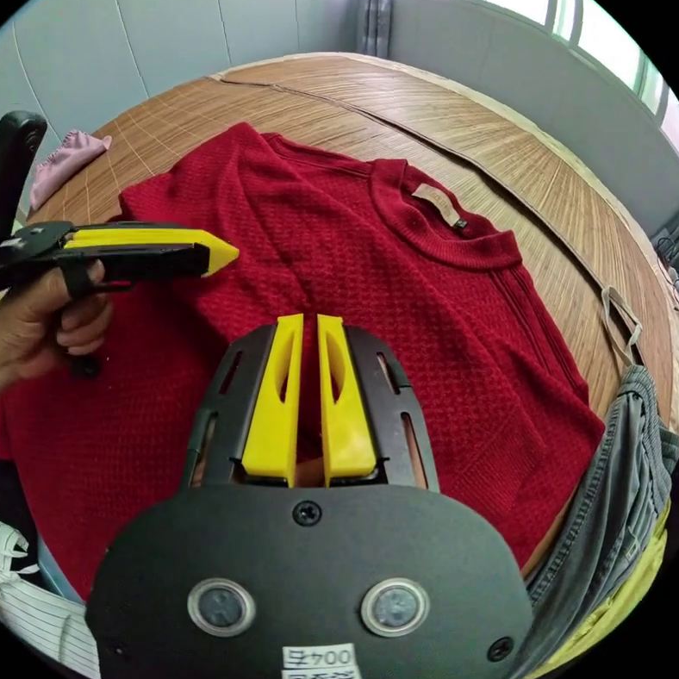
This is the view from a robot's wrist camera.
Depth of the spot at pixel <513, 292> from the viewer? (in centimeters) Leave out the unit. 22.1
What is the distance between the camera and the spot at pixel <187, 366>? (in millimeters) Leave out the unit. 164
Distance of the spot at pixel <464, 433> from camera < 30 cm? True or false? True
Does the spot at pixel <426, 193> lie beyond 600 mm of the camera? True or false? False
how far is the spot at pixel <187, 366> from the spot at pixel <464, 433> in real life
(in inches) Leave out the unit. 8.6
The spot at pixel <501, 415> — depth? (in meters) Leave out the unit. 0.163
